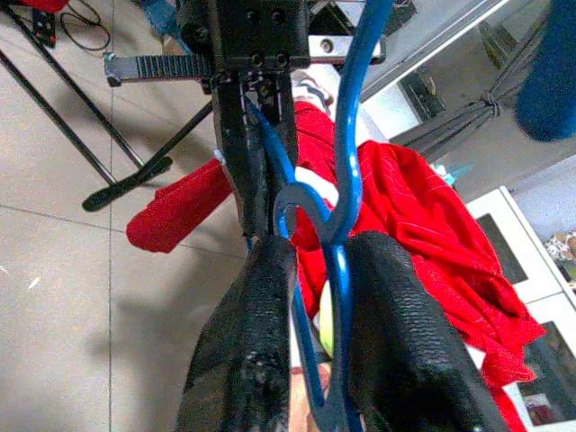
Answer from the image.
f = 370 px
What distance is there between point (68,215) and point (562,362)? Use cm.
Roughly 140.2 centimeters.
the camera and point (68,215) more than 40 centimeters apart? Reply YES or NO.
YES.
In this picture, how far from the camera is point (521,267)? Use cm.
Roughly 110.5 centimeters.
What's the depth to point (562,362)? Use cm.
Roughly 101.8 centimeters.
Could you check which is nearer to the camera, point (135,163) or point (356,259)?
Point (356,259).
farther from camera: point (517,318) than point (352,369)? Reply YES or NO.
YES.
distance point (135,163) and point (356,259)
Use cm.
Roughly 124.3 centimeters.
